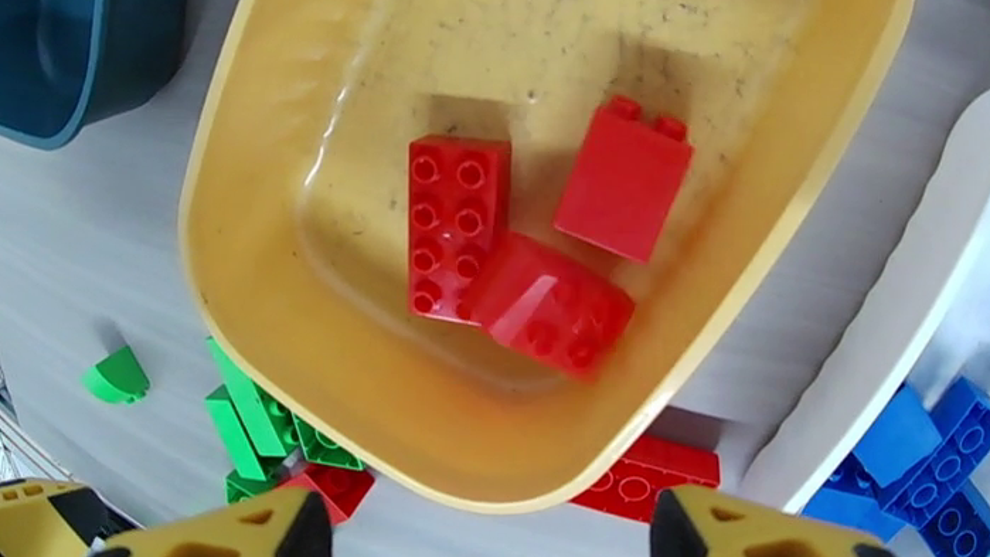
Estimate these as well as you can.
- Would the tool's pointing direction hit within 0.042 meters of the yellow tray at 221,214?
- nope
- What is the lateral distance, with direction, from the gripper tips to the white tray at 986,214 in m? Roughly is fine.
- right: 0.13 meters
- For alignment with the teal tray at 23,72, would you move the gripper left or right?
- left
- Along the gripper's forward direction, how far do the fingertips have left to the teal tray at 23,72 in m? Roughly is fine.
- about 0.21 meters
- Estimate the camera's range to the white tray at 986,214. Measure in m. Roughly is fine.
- about 0.12 meters
